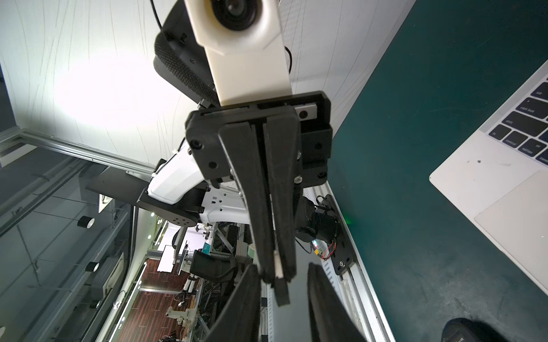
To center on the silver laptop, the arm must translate right.
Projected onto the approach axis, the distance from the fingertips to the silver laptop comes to 6 inches.
